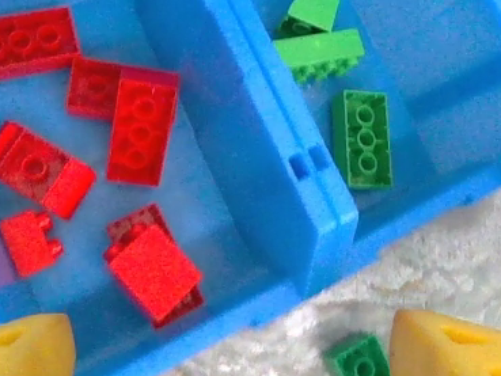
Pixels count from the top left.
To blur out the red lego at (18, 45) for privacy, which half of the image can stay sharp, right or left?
Right
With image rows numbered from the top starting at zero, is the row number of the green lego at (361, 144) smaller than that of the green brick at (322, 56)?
No
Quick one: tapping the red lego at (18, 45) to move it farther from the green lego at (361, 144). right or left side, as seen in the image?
Right
